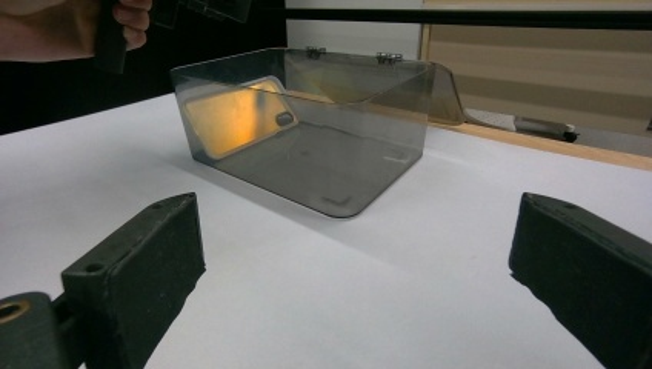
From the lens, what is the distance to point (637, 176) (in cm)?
32.3

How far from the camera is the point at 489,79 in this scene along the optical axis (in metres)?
1.327

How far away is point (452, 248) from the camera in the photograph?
0.244 m

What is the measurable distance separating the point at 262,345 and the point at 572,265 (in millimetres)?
157

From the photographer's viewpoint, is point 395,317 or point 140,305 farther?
point 395,317

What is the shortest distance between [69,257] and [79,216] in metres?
0.060

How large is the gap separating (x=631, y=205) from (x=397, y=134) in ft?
0.682

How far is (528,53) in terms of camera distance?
3.960 ft

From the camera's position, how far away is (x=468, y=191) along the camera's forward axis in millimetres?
310

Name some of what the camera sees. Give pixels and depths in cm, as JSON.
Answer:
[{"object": "case", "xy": [234, 116], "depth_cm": 29.6}]

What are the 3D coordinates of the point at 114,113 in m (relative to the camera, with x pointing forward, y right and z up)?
(0.543, -0.345, 0.116)

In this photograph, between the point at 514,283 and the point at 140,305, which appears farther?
the point at 514,283

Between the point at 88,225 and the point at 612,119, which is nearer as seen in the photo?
the point at 88,225

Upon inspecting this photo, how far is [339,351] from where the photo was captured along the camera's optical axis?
0.177m

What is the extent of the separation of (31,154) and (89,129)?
83 millimetres

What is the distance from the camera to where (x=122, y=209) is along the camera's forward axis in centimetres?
29.8

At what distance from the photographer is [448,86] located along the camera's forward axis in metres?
0.380

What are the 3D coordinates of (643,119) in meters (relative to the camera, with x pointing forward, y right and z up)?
(1.103, 1.056, 0.215)
